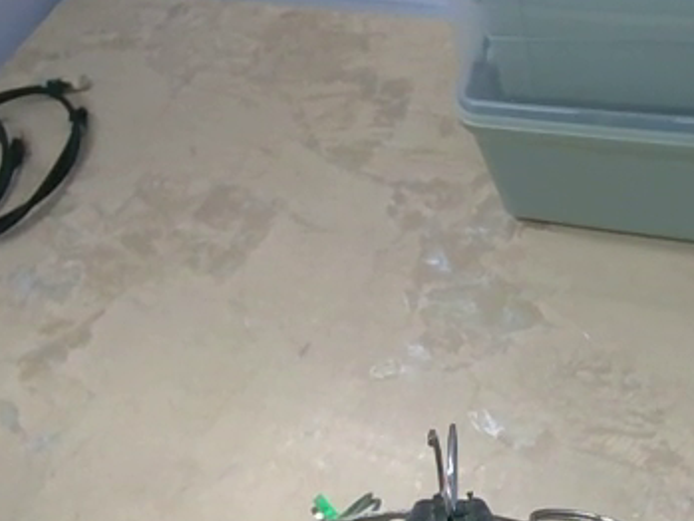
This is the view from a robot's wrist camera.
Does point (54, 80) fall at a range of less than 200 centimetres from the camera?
yes
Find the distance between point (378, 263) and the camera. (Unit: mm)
611 millimetres
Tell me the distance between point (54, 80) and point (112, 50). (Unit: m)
0.065 metres
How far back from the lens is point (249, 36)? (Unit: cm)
82.3 centimetres
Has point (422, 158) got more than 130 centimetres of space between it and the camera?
no
